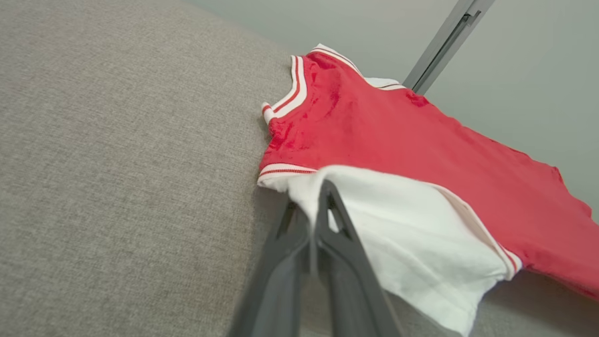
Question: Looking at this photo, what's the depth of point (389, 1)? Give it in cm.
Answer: 66.2 cm

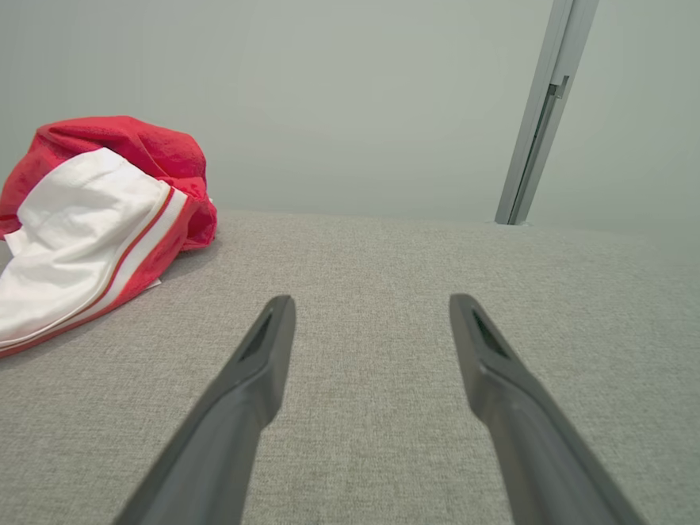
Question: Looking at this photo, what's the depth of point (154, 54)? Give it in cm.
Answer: 62.2 cm

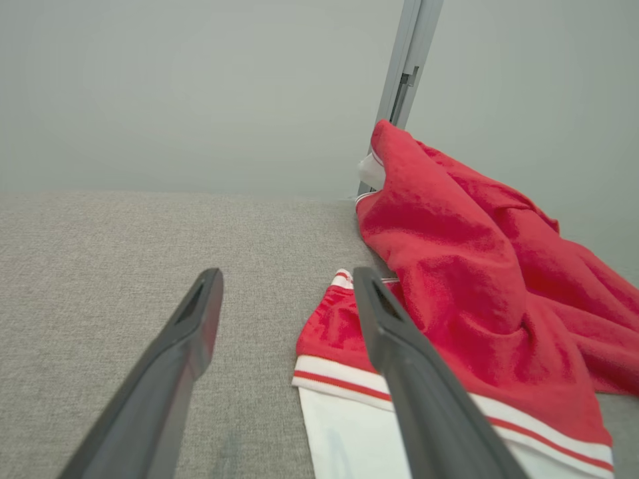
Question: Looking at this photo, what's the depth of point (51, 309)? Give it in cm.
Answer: 19.2 cm

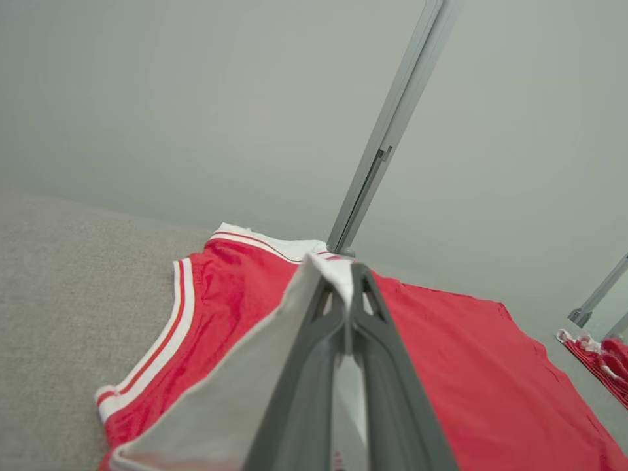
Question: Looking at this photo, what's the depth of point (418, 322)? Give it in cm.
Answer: 34.4 cm

